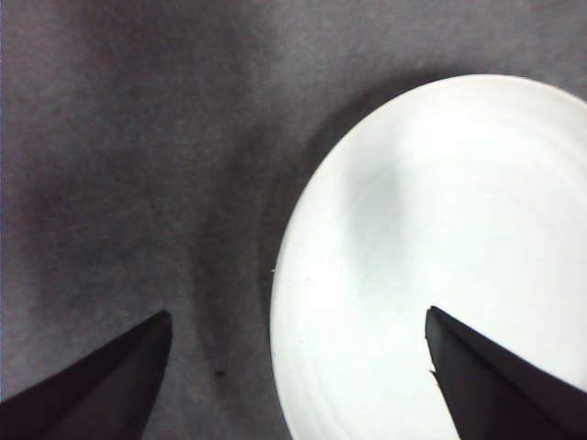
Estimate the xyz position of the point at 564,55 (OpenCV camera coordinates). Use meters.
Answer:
(0.139, -0.087, 0.219)

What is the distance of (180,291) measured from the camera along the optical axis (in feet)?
0.565

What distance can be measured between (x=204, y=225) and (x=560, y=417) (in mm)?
139

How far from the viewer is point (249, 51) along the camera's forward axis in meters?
0.185

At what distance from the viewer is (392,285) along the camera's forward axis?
19.0 cm

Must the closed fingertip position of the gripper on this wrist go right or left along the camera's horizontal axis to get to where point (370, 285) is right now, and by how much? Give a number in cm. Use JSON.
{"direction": "right", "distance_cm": 3.0}

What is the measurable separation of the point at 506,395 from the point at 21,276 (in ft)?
0.551

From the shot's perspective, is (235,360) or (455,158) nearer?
(235,360)

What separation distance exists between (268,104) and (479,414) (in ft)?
0.468

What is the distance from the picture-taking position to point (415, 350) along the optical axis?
0.190 metres

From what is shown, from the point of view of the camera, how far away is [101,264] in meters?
0.167

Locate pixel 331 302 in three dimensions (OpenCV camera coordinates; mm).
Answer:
(14, 36, 183)

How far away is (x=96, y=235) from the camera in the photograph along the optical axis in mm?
167

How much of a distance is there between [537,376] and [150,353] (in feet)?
0.291

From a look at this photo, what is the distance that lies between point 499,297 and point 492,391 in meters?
0.127

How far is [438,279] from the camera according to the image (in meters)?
0.195

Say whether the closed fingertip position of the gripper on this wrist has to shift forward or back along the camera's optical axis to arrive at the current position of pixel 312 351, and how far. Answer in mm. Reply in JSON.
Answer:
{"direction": "forward", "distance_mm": 52}

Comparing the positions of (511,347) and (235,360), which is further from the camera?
(511,347)

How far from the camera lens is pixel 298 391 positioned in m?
0.163

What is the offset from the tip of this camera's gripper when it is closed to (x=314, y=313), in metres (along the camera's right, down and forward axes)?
(0.005, 0.010, 0.055)

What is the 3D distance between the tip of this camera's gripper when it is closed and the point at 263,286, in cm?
6.0

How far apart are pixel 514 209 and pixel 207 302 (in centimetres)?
15.2

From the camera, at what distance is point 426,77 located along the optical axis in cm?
20.2

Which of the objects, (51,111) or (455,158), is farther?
(455,158)

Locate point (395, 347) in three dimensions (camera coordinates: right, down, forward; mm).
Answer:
(43, 58, 189)
